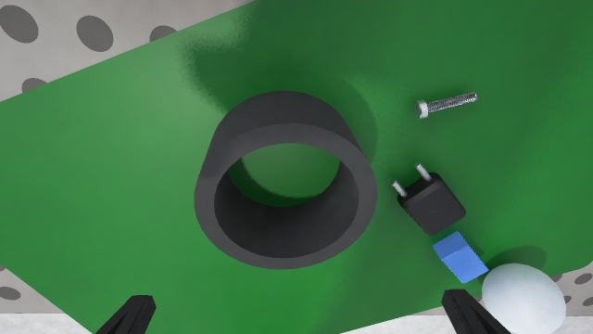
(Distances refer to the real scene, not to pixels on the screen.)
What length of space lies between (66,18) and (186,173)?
100mm

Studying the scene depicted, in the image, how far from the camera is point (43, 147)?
7.09 inches

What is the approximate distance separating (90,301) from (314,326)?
204mm

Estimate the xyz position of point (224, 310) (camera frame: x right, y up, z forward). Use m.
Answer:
(-0.066, -0.132, 0.276)

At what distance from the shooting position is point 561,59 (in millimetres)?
178

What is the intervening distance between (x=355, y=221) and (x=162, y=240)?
0.15 m

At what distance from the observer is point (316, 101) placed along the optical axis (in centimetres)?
17.0

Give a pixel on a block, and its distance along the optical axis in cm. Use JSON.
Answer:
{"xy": [460, 257], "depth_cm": 23.9}

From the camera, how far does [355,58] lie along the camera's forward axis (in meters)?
0.17

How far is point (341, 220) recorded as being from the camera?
0.18m

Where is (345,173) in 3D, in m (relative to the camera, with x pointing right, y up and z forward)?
(0.031, -0.004, 0.188)

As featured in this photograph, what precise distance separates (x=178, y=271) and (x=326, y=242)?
138 mm

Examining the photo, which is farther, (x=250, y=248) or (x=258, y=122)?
(x=250, y=248)

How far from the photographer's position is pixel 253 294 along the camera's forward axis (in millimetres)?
268

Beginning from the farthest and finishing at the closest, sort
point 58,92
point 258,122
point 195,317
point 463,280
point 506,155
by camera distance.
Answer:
point 195,317, point 463,280, point 506,155, point 58,92, point 258,122

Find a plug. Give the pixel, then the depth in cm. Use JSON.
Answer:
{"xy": [430, 202], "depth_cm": 20.5}

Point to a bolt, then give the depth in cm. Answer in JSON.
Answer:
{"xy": [441, 104], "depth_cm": 17.8}

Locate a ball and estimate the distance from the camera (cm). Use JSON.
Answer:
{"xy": [523, 299], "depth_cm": 23.2}

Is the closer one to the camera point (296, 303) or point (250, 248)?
point (250, 248)

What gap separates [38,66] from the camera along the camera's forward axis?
0.515 ft

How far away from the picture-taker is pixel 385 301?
0.29 metres
